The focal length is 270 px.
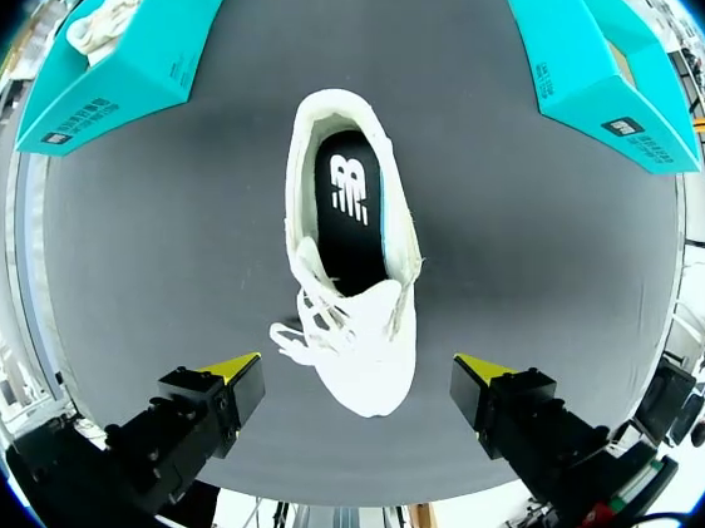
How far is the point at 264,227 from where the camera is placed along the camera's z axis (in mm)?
253

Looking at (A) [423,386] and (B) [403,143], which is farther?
(A) [423,386]

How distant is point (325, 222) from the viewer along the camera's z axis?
0.22 metres

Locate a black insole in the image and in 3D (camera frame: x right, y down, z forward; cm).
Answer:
(348,197), at (-0.4, -5.5, 21.3)

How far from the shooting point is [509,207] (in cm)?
24.7

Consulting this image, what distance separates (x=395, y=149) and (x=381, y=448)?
1.226ft

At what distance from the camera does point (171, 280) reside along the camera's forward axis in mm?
264

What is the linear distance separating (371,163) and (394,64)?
0.14 meters

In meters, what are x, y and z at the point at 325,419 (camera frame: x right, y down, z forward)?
(-0.035, 0.196, 0.291)

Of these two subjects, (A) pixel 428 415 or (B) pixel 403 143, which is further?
(A) pixel 428 415

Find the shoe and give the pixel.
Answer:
(355, 267)

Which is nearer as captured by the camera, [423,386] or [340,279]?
[340,279]

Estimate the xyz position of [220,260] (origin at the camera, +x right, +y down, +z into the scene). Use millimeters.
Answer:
(-143, -4, 259)

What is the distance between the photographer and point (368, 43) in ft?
0.71

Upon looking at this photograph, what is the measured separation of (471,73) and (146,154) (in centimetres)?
40.7

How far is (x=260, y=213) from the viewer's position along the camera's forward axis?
0.823 feet

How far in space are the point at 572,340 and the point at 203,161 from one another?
53.8 centimetres

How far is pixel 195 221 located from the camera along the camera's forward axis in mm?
252

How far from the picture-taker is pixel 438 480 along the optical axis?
31.9 cm
